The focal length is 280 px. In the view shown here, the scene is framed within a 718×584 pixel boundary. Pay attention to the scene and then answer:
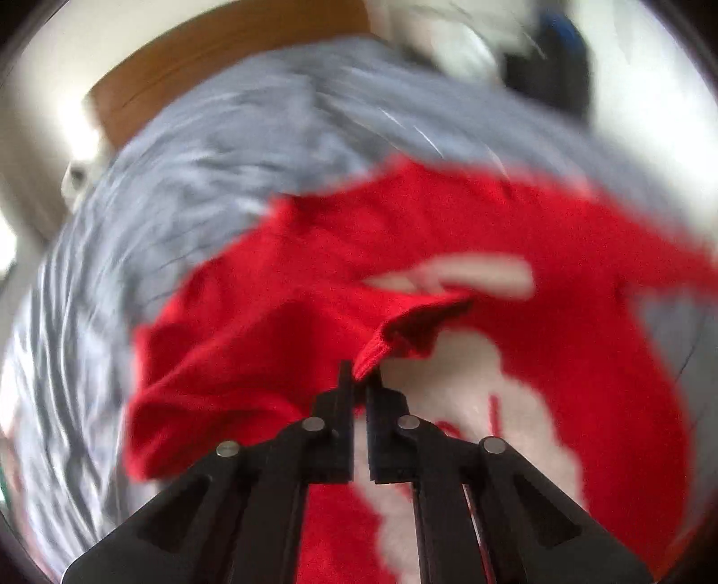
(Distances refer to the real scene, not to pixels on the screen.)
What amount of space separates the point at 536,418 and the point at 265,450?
0.135 metres

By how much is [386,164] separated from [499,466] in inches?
11.14

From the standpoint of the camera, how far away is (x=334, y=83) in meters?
0.649

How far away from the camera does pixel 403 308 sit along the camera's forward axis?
14.7 centimetres

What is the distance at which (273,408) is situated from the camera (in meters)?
0.133

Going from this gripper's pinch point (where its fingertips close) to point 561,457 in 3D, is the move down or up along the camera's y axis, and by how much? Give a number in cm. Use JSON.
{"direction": "down", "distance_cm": 5.2}

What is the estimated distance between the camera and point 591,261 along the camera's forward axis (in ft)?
0.532

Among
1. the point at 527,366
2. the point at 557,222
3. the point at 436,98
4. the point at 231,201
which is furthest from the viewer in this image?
the point at 436,98

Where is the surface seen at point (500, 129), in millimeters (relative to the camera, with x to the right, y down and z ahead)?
(209, -243, 312)

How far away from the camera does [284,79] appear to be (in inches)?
30.92

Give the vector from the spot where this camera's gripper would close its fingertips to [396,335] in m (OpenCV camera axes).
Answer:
(0.020, -0.015, 0.004)

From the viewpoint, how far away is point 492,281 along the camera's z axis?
0.172m

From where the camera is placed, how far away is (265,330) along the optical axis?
0.148m

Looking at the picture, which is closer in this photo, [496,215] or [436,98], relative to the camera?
[496,215]

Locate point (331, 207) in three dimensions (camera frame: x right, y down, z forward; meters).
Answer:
(-0.023, -0.080, 0.244)

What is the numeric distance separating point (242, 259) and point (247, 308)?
58 millimetres

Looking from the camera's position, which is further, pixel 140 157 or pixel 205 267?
pixel 140 157

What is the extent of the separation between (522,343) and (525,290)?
4.2 cm

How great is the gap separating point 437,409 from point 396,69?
3.072 feet

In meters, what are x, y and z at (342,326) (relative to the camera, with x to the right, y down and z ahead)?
(-0.008, 0.017, 0.151)

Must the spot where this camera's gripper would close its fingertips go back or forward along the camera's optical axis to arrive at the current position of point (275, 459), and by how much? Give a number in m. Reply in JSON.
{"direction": "back", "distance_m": 0.071}

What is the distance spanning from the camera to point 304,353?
0.147 metres

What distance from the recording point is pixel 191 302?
0.198m

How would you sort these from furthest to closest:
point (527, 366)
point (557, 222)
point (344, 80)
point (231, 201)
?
point (344, 80) → point (231, 201) → point (557, 222) → point (527, 366)

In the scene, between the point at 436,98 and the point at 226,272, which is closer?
the point at 226,272

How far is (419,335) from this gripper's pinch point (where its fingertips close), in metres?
0.040

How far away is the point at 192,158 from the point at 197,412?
0.560 m
